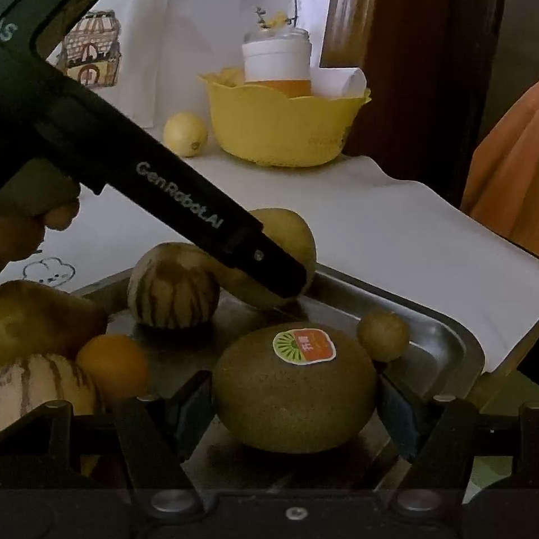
> Filling the blank in 'the sticker @ x=306, y=346 is to the ___ of the small orange @ x=115, y=361', which word makes it false, right or left?
left
> If a person has spotted the sticker @ x=306, y=346, is looking leftward in the picture the right advice for finding the small orange @ x=115, y=361?
yes
